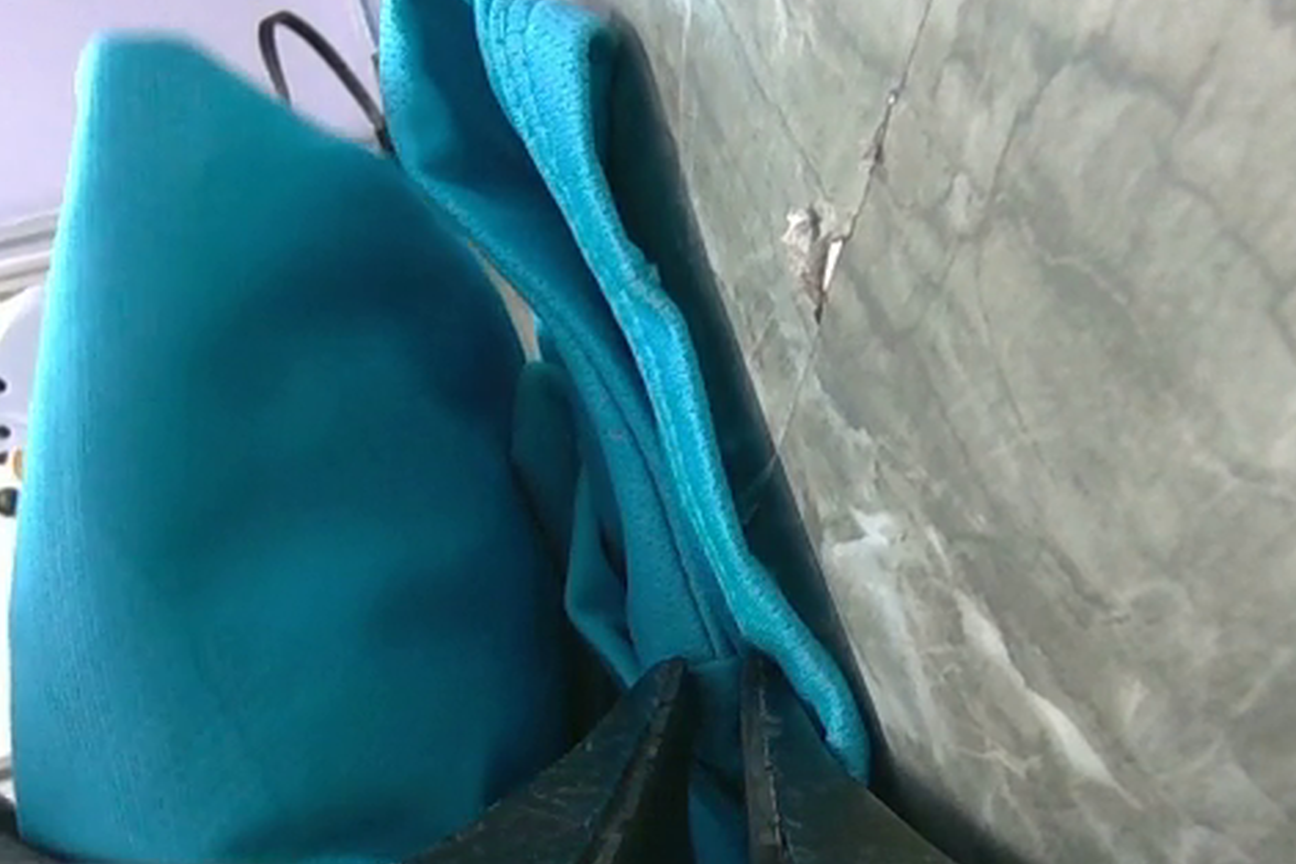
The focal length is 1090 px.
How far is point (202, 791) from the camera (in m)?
0.118
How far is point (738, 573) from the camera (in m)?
0.115
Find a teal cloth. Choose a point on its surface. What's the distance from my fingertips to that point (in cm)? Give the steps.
Where the fingertips would meet: at (715, 684), depth ≈ 14.9 cm
Teal cloth: at (320, 529), depth ≈ 13.3 cm
Ahead = object depth − fingertip depth = 13.3 − 14.9 = -1.6 cm
Right of the fingertips ≈ -4.8 cm
Down from the fingertips ≈ -2.1 cm
Distance = √(ahead² + right² + down²) = √((-1.6)² + (-4.8)² + (-2.1)²) = 5.5 cm
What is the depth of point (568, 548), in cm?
15.5
